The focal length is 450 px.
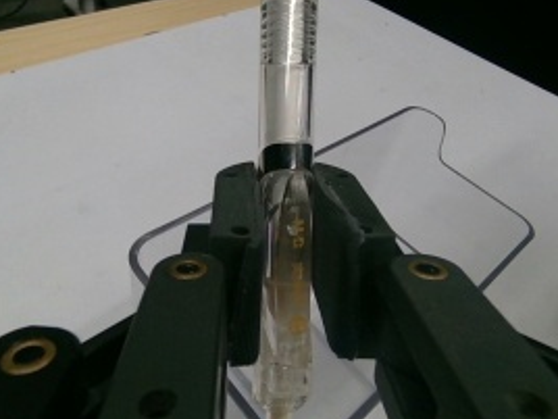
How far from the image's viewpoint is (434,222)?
288mm

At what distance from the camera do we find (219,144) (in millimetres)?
297

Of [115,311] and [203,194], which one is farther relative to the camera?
[203,194]

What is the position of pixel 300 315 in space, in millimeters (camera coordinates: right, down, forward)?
(5, 23, 99)

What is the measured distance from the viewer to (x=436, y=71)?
43.4 cm

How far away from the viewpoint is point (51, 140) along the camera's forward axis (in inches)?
10.58

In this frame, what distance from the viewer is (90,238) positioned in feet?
0.743

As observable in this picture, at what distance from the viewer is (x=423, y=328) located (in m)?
0.064

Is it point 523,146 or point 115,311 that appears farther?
point 523,146

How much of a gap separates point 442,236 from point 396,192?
0.040 metres

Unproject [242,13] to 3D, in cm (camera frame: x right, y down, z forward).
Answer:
(-3.6, -19.1, 43.4)

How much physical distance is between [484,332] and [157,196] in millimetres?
217

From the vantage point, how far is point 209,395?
0.170ft

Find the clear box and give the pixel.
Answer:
[477,192]

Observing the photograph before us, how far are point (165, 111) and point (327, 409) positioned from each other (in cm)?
21.6

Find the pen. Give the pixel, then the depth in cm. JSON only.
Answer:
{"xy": [288, 105], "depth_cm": 11.6}

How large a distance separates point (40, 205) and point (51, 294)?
0.058 m

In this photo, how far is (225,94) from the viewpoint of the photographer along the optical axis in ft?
1.108

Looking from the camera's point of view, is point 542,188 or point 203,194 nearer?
point 203,194
